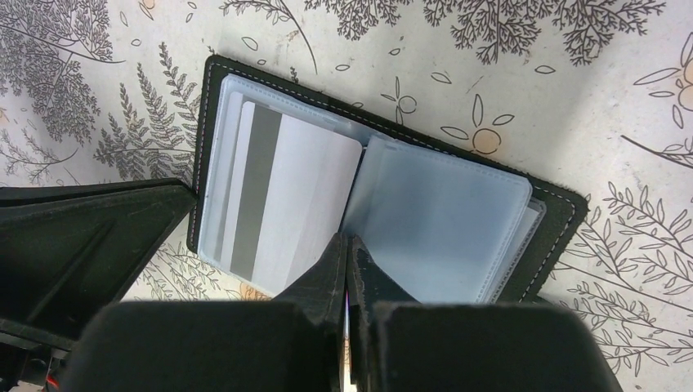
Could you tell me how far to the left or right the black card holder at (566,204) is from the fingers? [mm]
right by 73
